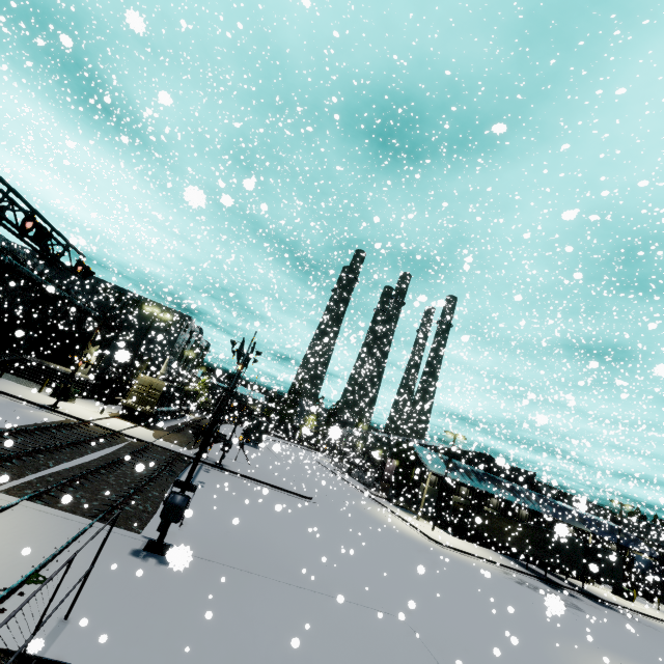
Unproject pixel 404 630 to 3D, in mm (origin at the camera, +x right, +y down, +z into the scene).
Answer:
(2365, 9785, 10891)

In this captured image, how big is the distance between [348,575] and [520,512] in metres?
43.5

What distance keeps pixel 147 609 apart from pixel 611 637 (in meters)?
28.2

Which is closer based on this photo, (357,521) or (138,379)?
(357,521)

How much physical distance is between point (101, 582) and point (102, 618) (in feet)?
4.16

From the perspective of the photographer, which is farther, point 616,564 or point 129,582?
point 616,564

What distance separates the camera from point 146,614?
722 cm

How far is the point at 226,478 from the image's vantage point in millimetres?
23406

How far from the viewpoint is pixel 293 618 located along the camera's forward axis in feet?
30.0

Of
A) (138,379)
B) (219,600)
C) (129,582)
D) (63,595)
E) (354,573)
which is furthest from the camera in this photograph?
(138,379)

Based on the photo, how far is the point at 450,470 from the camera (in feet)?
133

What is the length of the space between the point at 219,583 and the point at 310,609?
2.86 metres

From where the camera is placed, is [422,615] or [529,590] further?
[529,590]

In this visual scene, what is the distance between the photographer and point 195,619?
25.1 feet

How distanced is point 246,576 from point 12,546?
20.0ft

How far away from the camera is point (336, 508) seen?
90.3 feet

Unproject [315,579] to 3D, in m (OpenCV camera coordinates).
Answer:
(-0.62, 9.57, 12.84)

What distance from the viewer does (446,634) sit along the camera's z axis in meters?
12.4

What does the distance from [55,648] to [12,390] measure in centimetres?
2606

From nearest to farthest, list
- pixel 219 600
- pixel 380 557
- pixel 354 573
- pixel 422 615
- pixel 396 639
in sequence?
pixel 219 600
pixel 396 639
pixel 422 615
pixel 354 573
pixel 380 557

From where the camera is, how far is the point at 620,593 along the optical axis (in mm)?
36969

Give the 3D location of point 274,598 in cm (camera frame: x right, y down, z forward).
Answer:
(-171, 789, 984)

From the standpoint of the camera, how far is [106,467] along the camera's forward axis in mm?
15781
